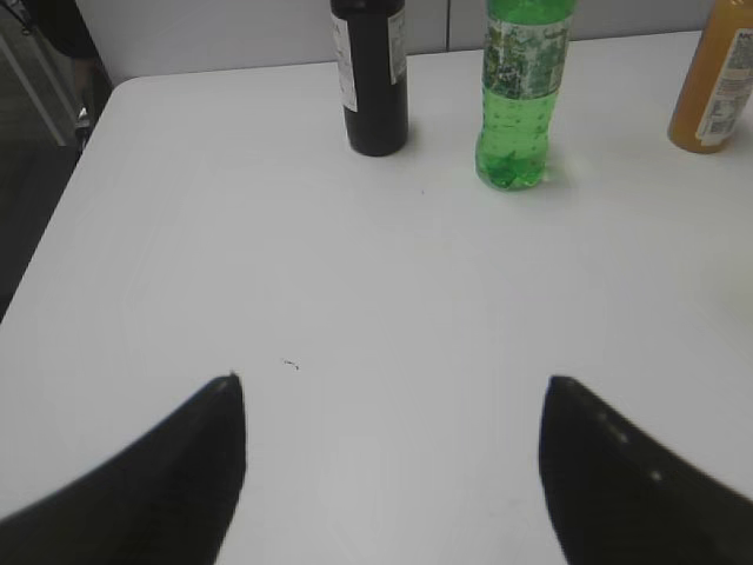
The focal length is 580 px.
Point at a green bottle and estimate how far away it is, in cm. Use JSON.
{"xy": [526, 30], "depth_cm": 37.9}
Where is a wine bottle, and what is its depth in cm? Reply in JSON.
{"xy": [370, 26], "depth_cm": 43.5}
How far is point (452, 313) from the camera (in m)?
0.397
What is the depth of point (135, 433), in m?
0.344
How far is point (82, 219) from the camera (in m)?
0.468
